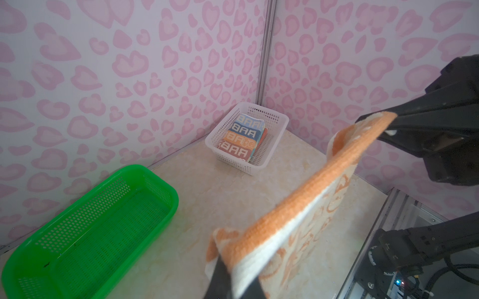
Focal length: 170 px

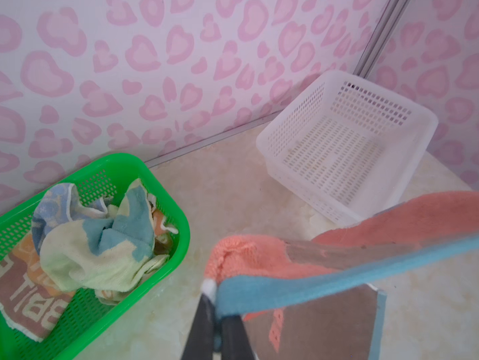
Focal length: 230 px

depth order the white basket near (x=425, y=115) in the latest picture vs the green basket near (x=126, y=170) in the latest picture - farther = The white basket.
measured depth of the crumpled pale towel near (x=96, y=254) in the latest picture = 34.1 cm.
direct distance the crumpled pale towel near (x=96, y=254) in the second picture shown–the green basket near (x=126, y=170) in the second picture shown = 17.4 cm.
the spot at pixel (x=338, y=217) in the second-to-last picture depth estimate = 58.5 cm.
